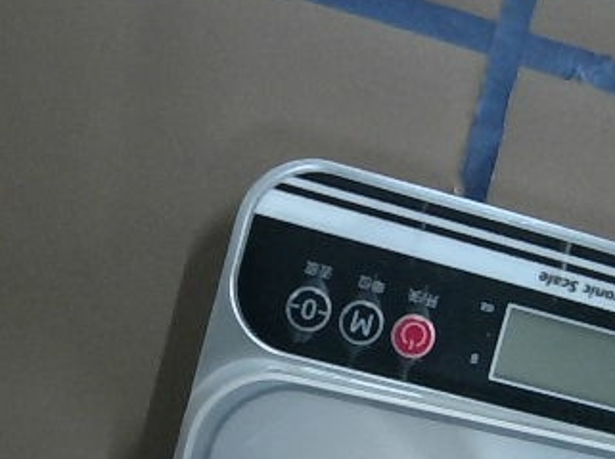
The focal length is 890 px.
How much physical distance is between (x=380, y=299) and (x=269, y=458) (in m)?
0.051

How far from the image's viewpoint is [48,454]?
0.778ft

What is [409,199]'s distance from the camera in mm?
237

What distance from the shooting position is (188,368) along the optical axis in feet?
0.801

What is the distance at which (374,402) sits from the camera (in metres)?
0.220

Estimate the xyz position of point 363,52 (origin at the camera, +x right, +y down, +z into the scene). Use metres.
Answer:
(0.015, -0.049, 0.256)

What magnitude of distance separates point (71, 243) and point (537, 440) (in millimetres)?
133

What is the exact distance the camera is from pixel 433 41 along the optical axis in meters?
0.259

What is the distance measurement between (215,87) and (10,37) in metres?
0.055

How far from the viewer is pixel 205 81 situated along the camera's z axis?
248 millimetres

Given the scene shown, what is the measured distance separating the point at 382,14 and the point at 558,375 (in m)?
0.112

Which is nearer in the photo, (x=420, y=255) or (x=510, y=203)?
(x=420, y=255)

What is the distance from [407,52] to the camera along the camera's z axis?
258mm

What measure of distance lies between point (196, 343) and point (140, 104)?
0.219 ft

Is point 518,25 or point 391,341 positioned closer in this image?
point 391,341

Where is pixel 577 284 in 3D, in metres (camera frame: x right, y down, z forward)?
(0.074, 0.015, 0.244)

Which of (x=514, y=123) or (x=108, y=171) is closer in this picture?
(x=108, y=171)

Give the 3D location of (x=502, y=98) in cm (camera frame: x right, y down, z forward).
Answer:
(5.6, -3.7, 26.3)

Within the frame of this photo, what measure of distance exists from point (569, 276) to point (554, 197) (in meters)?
0.031

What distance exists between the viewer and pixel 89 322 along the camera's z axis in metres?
0.240

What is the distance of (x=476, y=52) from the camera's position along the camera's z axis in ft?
0.858
